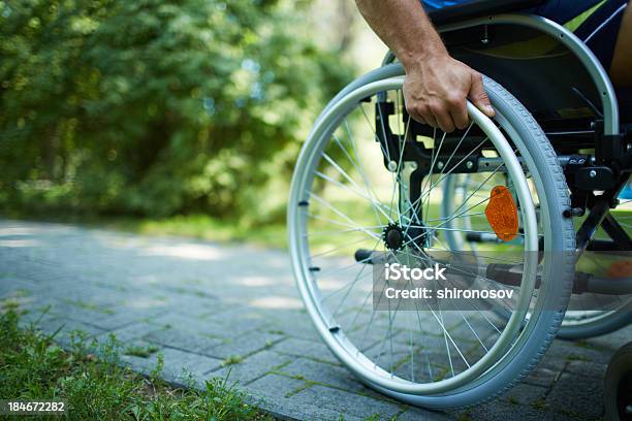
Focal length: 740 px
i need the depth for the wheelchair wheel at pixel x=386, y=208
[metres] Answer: 1.3 meters.
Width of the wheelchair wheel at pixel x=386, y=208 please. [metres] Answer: 0.6 meters.
